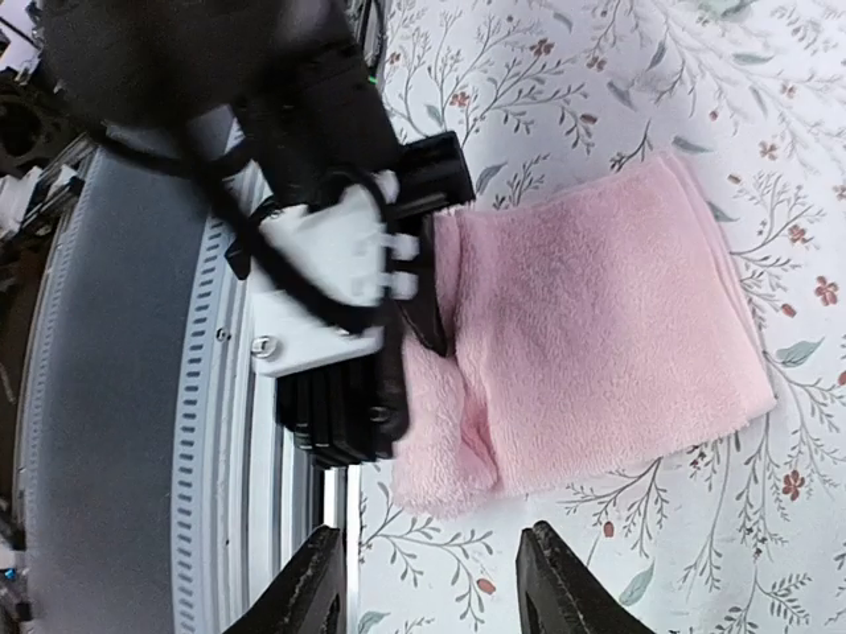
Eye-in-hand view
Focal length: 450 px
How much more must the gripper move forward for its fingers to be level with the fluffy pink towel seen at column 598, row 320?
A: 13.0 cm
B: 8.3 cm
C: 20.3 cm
A
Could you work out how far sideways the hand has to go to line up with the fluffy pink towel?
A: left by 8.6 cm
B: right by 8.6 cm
B
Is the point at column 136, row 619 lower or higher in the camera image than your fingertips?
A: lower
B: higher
A
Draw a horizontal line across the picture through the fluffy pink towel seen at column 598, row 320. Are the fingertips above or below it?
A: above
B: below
B
